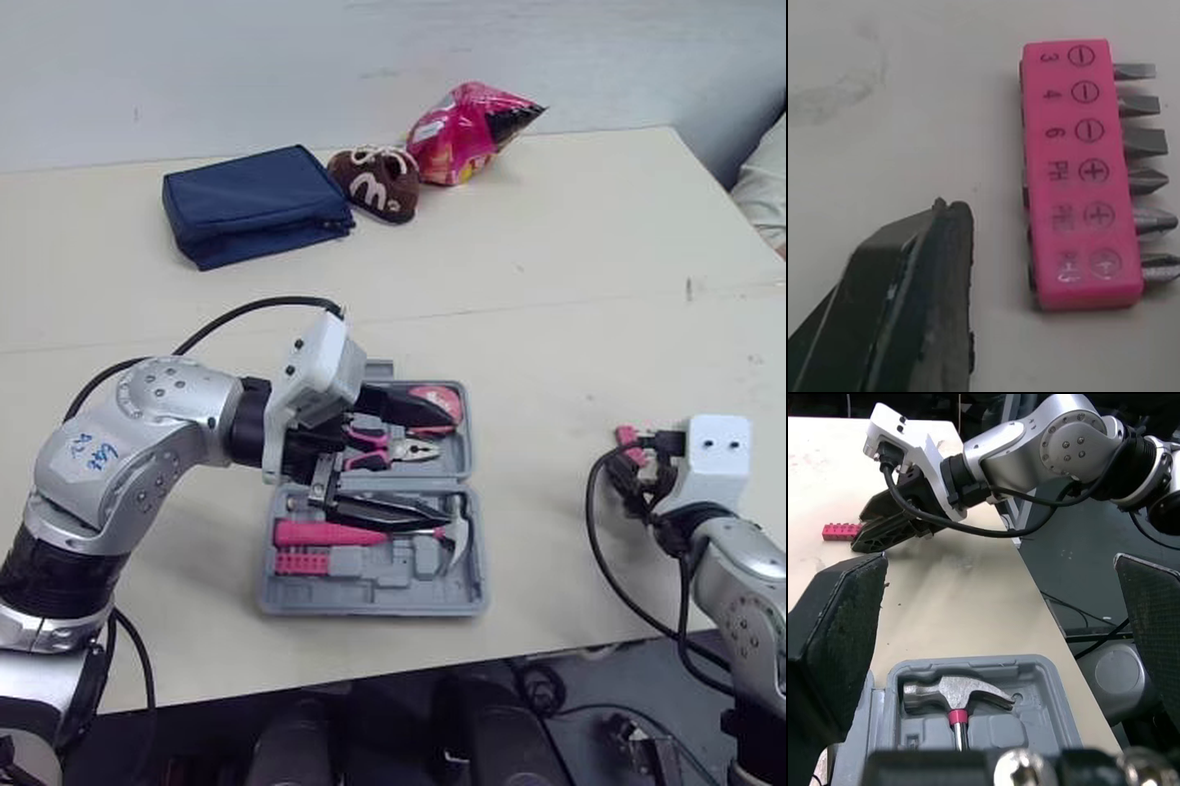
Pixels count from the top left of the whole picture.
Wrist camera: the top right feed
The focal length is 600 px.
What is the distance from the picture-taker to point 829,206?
110mm

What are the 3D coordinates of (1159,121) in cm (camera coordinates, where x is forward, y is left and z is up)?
(10.9, -3.3, 1.4)

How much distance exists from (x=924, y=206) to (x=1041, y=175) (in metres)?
0.02

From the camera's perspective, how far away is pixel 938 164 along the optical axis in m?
0.11

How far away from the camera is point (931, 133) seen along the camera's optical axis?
114 millimetres

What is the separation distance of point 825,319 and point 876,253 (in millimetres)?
11

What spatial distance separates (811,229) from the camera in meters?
0.11

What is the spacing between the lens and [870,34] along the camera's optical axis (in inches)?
5.06

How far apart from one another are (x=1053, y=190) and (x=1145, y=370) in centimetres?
3.2

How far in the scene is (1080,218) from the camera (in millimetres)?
92

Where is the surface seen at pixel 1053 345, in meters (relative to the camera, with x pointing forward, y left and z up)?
(0.093, -0.011, -0.024)

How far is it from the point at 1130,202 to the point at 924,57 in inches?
2.18

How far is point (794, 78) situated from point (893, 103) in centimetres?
2.2

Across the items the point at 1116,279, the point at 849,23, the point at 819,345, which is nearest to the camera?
the point at 819,345

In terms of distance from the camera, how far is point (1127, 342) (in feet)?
0.30

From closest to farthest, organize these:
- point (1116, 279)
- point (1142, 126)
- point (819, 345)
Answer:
point (819, 345)
point (1116, 279)
point (1142, 126)

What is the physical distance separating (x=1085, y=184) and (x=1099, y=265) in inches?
0.54

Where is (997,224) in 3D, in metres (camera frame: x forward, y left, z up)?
(0.103, -0.002, -0.005)

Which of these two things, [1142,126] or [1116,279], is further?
[1142,126]

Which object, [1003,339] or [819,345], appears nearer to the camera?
[819,345]

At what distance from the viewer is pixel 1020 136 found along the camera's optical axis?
11.1 cm

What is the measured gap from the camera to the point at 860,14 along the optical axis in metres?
0.13

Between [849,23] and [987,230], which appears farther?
[849,23]
